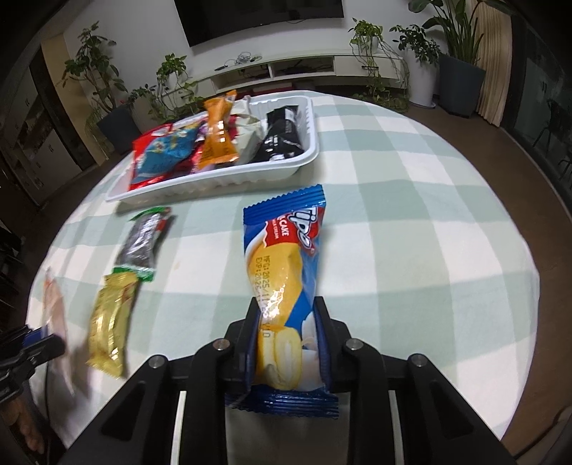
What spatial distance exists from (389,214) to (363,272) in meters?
0.056

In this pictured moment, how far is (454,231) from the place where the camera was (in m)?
0.134

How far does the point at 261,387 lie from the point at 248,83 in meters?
1.941

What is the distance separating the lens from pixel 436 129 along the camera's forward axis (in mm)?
1047

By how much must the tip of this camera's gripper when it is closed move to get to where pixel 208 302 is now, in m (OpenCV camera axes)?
(-0.055, 0.002, 0.011)

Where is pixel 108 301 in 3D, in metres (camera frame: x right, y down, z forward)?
(-0.149, 0.045, 0.132)

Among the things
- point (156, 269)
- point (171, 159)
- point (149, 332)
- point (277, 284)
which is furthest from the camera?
point (171, 159)

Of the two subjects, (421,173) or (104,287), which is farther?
(421,173)

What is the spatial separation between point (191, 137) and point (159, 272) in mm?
160

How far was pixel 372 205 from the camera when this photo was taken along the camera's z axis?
0.535ft

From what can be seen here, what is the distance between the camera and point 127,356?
0.121m

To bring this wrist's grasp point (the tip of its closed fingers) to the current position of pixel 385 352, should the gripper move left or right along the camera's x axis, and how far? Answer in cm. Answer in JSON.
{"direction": "right", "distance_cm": 5.4}

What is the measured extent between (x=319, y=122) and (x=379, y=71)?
5.037 feet

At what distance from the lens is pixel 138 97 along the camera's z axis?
1.266 m

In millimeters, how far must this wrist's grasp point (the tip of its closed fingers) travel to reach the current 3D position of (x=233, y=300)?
38

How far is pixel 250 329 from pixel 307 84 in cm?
192.7

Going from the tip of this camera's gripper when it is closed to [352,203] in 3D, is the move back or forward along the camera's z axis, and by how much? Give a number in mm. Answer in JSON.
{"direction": "forward", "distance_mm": 38}

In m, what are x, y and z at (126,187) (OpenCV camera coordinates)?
(-0.228, -0.085, 0.239)

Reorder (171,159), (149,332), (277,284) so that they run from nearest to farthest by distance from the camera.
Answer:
1. (277,284)
2. (149,332)
3. (171,159)

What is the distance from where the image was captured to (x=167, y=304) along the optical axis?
144mm

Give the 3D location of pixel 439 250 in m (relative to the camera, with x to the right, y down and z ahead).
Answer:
(0.108, 0.002, 0.129)

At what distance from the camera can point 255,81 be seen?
1382 mm

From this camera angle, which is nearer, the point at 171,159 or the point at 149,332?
the point at 149,332

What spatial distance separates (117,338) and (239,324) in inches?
4.75

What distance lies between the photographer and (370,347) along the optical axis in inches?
2.77

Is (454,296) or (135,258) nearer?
(454,296)

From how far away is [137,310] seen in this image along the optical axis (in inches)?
5.71
